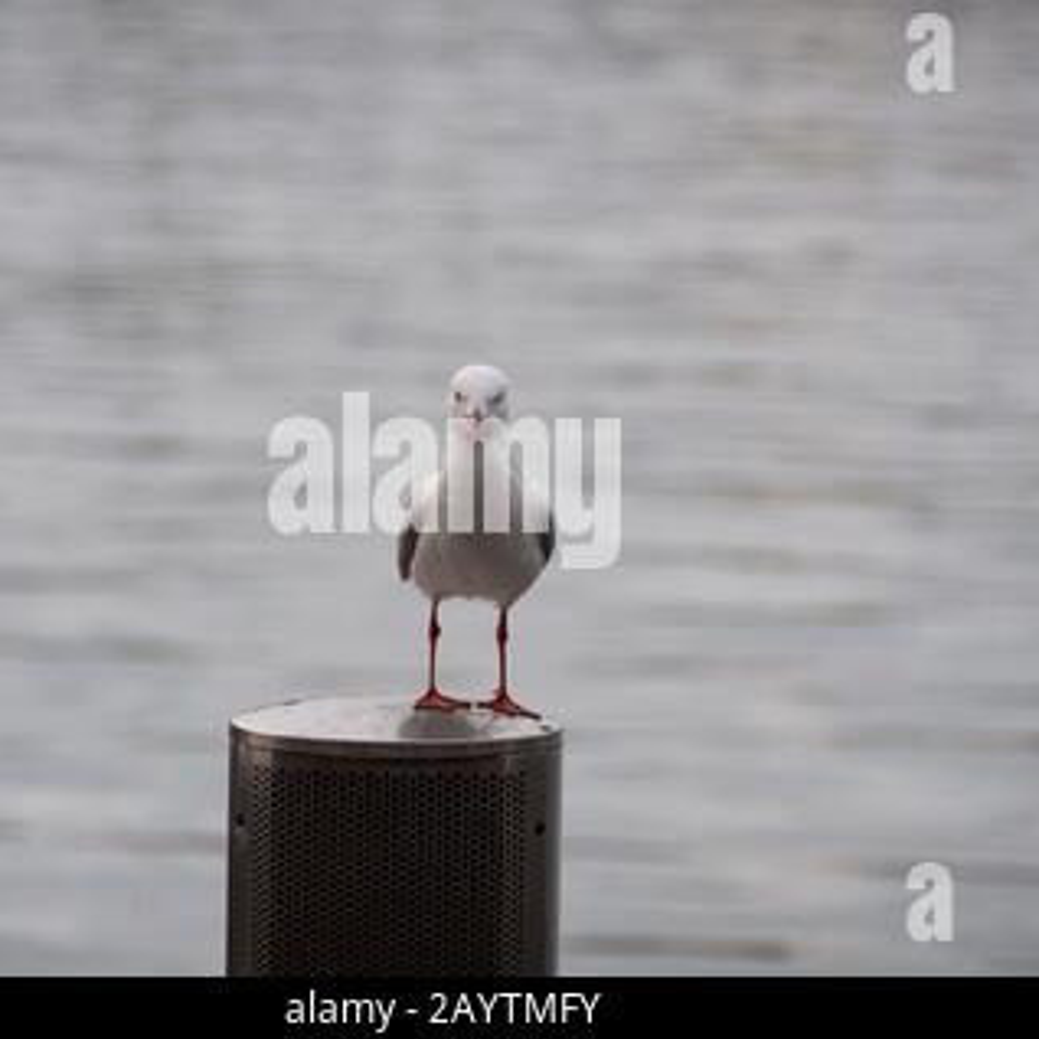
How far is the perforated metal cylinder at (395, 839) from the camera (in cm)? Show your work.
Opposite edges: (226, 839), (561, 837)
Actual size ≈ 27.1 cm
Apparent size = √((561 − 226)² + (839 − 837)²) = 335 px
Focal length ≈ 9720 px
Depth = focal length × actual size / apparent size = 9720 × 27.1 / 335 = 786.3 cm
